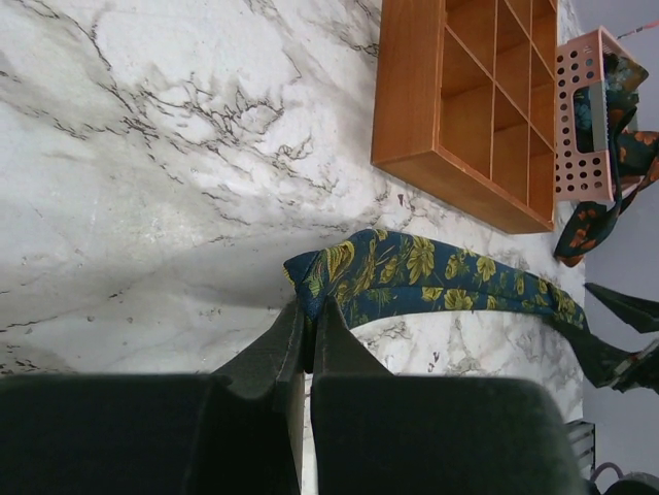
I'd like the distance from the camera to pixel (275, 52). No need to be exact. Maybe 22 cm.
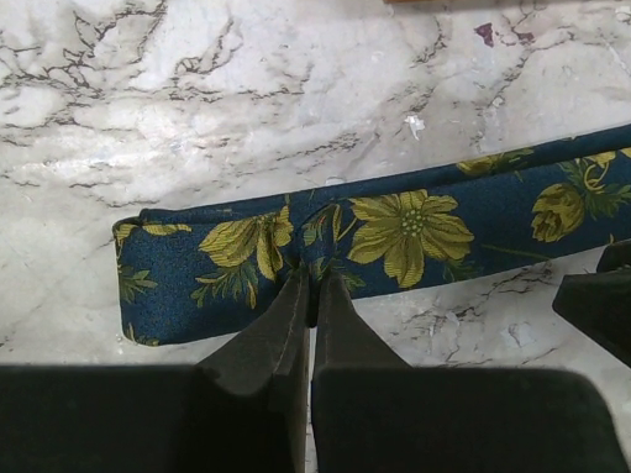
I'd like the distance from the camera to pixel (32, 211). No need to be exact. Maybe 17 cm.
